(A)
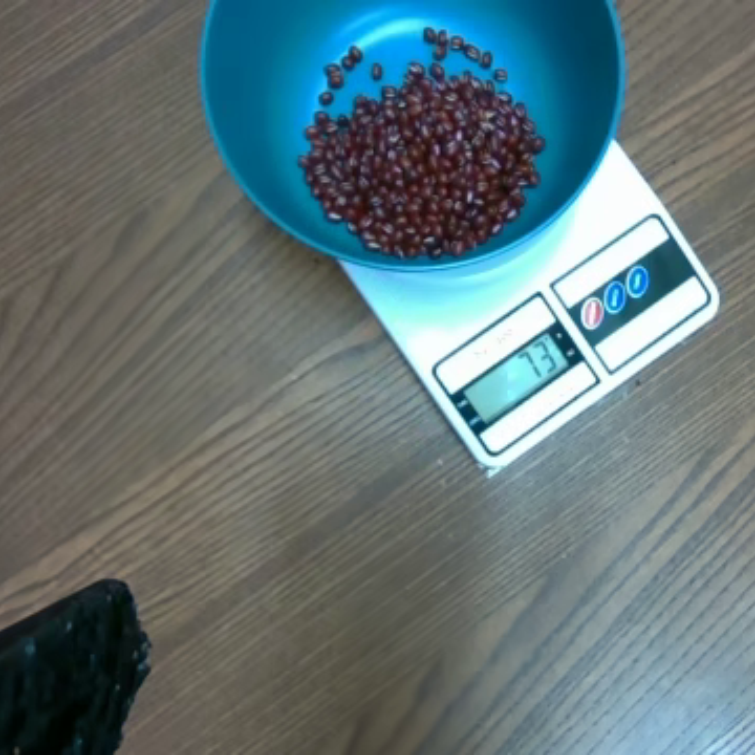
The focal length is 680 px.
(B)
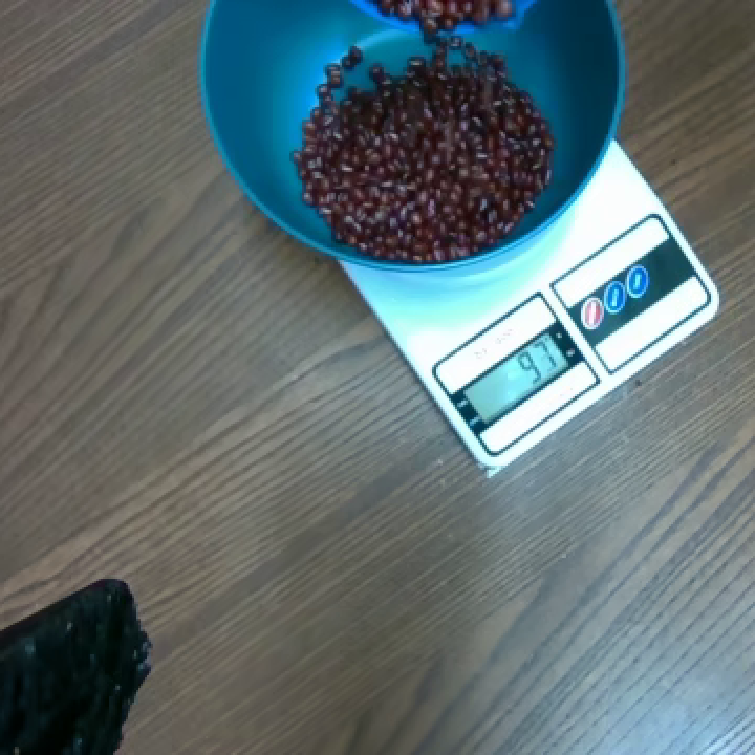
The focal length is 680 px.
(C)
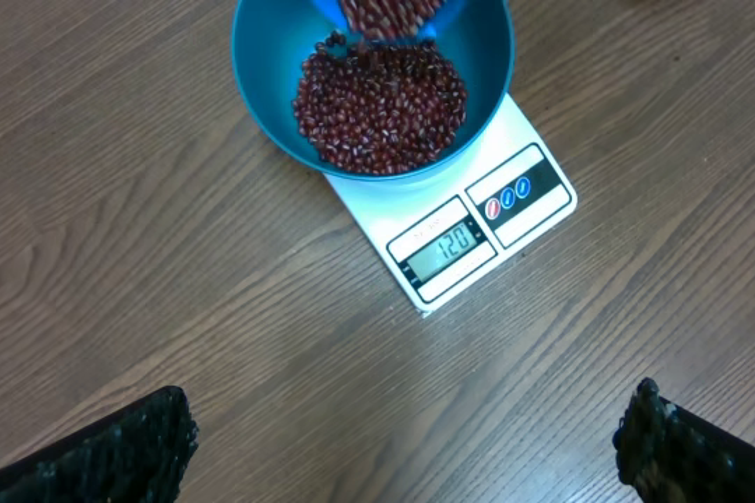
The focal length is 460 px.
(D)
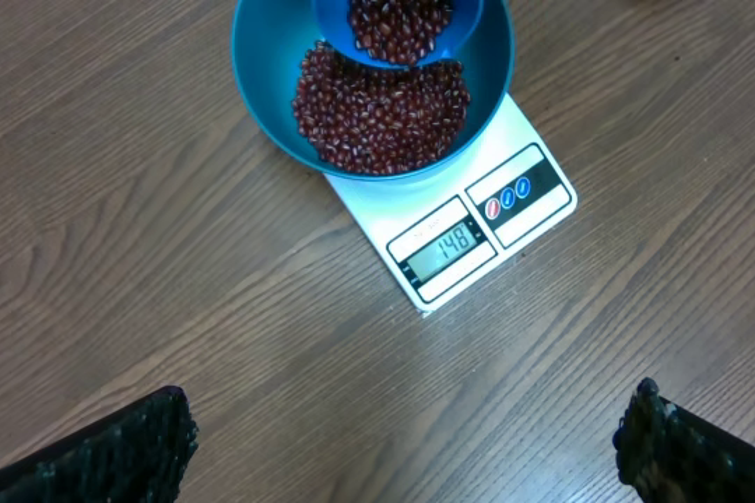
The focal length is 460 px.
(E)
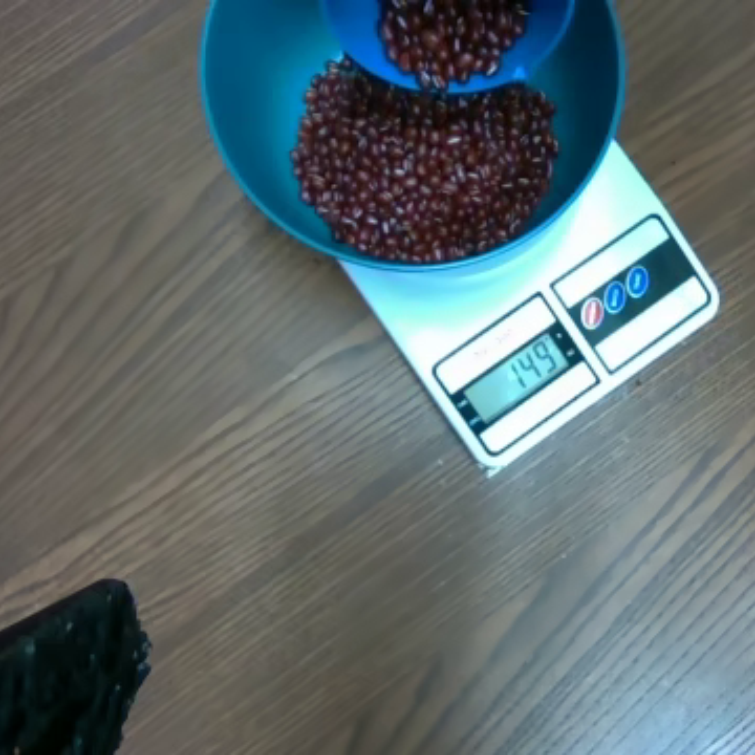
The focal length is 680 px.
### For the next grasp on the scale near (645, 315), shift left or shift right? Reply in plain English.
In the photo, the scale near (645, 315) is found to the right of the gripper.

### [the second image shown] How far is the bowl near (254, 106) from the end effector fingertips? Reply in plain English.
Distance from the fingertips to the bowl near (254, 106): 27.3 centimeters.

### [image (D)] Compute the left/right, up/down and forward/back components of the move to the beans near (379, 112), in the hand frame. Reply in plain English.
The arm brings its fingertips to the beans near (379, 112) by translating the gripper 2.4 centimeters to the left, 2.3 centimeters up and 24.4 centimeters forward.

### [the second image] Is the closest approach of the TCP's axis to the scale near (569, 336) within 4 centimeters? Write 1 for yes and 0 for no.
0

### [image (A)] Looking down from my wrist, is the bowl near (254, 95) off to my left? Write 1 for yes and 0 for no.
1

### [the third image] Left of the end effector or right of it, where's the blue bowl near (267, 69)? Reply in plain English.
The side of the gripper that the blue bowl near (267, 69) is on is the left.

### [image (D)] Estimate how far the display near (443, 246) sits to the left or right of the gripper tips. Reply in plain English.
Centering the tool tip on the display near (443, 246) calls for a sideways translation of 2.1 centimeters to the right.

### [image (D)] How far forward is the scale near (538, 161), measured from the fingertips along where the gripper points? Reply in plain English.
Along the gripper's pointing direction, the scale near (538, 161) lies ahead of the fingertips by 27.6 centimeters.

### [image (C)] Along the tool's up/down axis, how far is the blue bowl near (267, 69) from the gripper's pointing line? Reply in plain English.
The gripper's vertical error to the blue bowl near (267, 69), expressed in its own frame, is 5.0 centimeters up.

